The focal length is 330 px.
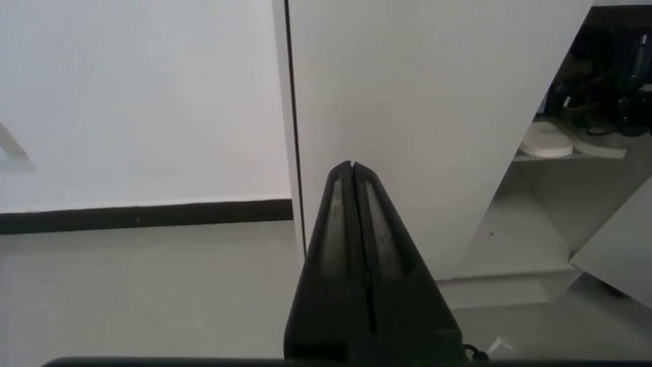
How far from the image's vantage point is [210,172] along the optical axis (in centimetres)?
65.1

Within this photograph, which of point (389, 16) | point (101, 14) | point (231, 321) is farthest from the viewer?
point (231, 321)

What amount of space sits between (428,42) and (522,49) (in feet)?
0.262

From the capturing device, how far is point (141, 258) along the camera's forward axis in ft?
2.262

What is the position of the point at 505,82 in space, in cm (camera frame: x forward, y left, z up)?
(28.4, -15.8, 9.1)

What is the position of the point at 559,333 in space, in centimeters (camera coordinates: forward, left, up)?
(62.3, -45.3, -28.2)

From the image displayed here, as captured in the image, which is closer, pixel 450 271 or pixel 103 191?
pixel 450 271

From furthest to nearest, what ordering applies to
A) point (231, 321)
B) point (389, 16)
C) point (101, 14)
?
point (231, 321)
point (101, 14)
point (389, 16)

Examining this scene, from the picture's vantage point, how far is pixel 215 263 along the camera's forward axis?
0.684 m

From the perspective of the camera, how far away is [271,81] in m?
0.533

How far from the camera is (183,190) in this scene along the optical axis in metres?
0.675

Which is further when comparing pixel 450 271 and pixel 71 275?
pixel 71 275

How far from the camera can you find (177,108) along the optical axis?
22.07 inches

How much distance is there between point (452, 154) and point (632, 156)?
0.316 metres

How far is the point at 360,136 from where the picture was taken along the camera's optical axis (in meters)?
0.313

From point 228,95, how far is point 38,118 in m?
0.332

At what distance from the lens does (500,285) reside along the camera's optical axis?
0.655 meters

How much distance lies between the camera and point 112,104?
551 mm

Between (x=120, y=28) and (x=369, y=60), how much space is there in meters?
0.415

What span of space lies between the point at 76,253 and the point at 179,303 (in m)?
0.267

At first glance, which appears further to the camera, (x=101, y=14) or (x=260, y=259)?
(x=260, y=259)

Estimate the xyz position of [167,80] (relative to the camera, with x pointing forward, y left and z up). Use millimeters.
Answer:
(528, 251, 171)

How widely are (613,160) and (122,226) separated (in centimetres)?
90.7
